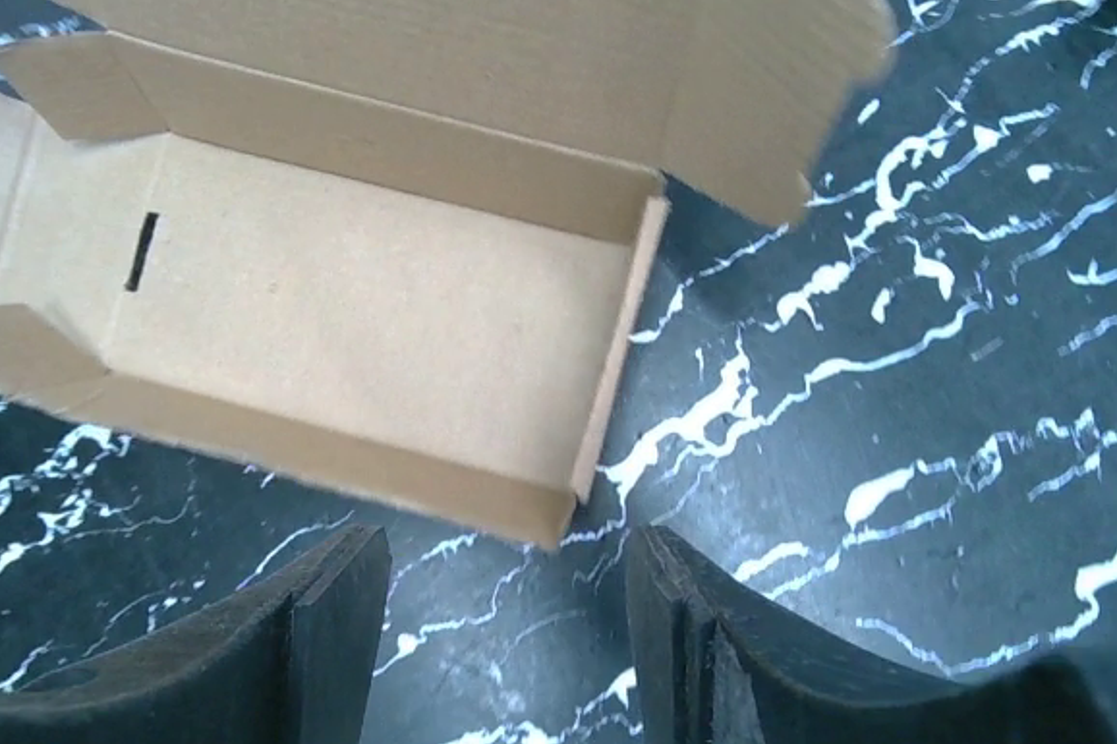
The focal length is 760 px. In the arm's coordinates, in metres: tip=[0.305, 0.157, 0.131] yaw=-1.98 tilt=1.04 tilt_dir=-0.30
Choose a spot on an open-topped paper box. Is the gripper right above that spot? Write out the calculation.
Open-topped paper box: pixel (323, 234)
Spot straight below the gripper: (567, 553)
Offset right in the image: about -0.085 m
Offset up in the image: about 0.113 m
Image right, in the arm's axes = (cos(yaw), sin(yaw)) = (cos(-1.98), sin(-1.98)) = (-0.398, -0.917)
Image up, in the arm's axes = (-sin(yaw), cos(yaw)) = (0.917, -0.398)
Move = offset right * image right + offset up * image up = -0.085 * (-0.398, -0.917) + 0.113 * (0.917, -0.398) = (0.137, 0.033) m
New position = tip + move = (0.305, 0.157) + (0.137, 0.033) = (0.442, 0.190) m
Distance to move = sqrt(0.137^2 + 0.033^2) = 0.141 m
Lined up (within 0.02 m)? 0.141 >= 0.02, so no
